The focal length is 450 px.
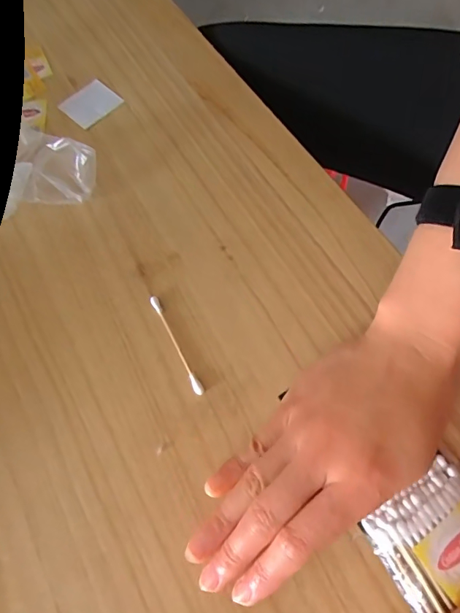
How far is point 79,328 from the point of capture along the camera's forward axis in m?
0.292

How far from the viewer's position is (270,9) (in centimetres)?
124.1

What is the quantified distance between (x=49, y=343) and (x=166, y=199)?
13.2 cm

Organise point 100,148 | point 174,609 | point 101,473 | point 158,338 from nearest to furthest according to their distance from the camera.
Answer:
point 174,609 → point 101,473 → point 158,338 → point 100,148

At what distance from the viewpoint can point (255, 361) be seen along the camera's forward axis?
276 mm

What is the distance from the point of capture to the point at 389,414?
218 mm

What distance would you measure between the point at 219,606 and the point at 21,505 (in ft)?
0.396

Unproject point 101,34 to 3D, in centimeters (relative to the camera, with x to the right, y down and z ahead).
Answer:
(-11.6, -24.5, 40.1)

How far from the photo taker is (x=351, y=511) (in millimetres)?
204

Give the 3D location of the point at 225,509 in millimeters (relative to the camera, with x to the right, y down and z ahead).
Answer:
(-2, 103, 226)

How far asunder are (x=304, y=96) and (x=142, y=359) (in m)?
0.260

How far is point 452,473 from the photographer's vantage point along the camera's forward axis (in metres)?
0.238

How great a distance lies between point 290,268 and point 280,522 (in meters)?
0.159

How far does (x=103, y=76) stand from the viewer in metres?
0.380

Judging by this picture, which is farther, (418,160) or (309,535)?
(418,160)

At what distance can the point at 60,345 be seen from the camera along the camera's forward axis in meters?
0.288

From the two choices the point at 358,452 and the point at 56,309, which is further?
the point at 56,309

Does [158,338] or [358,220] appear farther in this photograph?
[358,220]

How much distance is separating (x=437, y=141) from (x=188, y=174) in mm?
202

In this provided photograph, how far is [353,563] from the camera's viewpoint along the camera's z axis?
233 millimetres

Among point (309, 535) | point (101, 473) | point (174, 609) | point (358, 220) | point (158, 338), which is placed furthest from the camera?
point (358, 220)

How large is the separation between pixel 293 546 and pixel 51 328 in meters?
0.196

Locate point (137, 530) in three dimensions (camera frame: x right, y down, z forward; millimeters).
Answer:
(-50, 122, 243)
